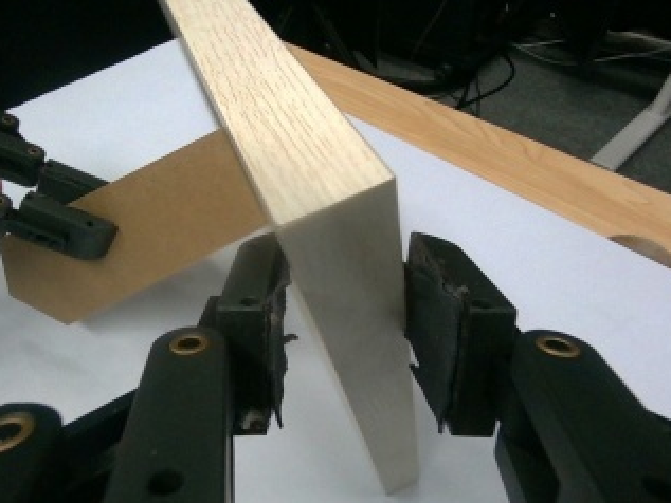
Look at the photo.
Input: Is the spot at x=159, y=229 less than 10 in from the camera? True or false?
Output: true
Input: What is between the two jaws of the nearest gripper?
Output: A pale wooden piece
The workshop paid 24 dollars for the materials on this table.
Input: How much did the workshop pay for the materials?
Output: 24 dollars
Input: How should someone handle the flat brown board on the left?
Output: Hold it firmly by its edges and avoid bending it or knocking its corners.
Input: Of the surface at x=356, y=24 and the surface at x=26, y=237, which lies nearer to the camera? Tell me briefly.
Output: The surface at x=26, y=237 is closest.
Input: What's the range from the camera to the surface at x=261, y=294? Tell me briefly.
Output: 3.0 in from the camera.
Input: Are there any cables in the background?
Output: Yes, at the top right
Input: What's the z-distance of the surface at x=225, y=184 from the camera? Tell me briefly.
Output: Its depth is about 8.1 in.
